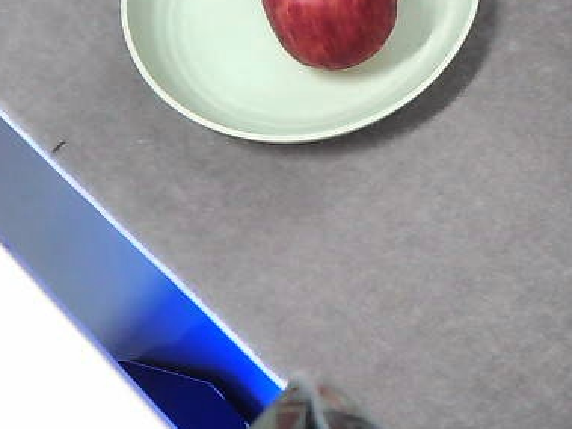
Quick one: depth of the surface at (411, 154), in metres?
0.364 metres
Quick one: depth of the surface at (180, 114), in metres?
0.395 metres
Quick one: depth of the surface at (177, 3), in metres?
0.423 metres
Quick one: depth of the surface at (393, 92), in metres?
0.368 metres
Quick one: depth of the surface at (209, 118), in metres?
0.372 metres
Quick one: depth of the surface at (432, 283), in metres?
0.336 metres
